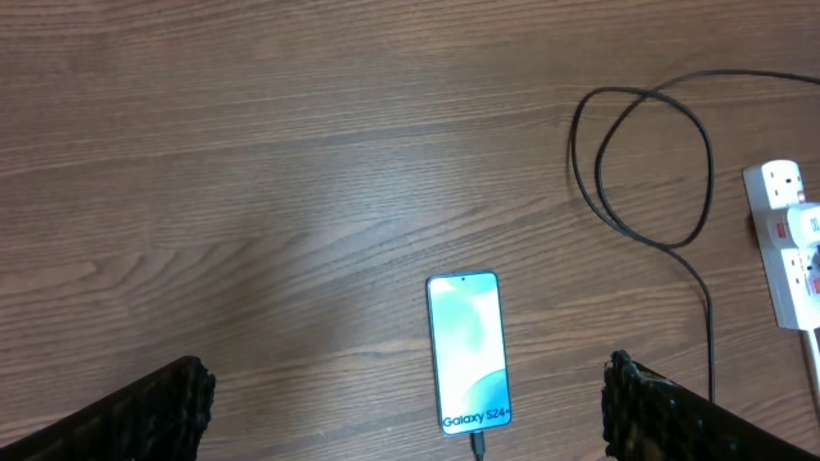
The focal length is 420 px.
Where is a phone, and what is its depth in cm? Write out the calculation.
Pixel: (463, 293)
Opposite edges: (461, 274), (476, 431)
Size in the image = sqrt((476 - 461)^2 + (431 - 274)^2) = 158 px
True size: about 15.7 cm
Distance from the camera = focal length * true size / size in the image = 420 * 15.7 / 158 = 41.7 cm
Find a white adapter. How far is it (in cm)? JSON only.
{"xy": [787, 217], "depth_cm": 46.9}
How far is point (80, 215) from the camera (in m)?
0.366
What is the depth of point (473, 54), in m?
0.459
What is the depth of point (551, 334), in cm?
45.1
